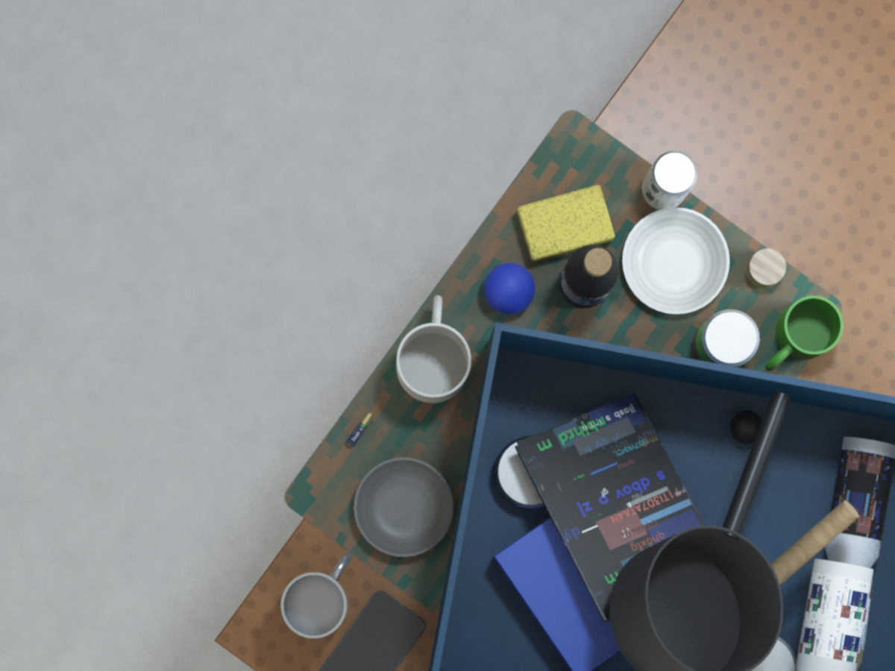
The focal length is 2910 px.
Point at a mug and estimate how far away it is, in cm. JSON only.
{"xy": [316, 602], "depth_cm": 341.4}
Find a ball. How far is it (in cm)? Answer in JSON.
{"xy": [509, 288], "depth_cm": 339.3}
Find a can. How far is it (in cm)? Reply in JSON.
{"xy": [726, 338], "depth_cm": 333.2}
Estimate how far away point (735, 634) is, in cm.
329.0
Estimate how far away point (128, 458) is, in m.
4.316
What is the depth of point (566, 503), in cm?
333.4
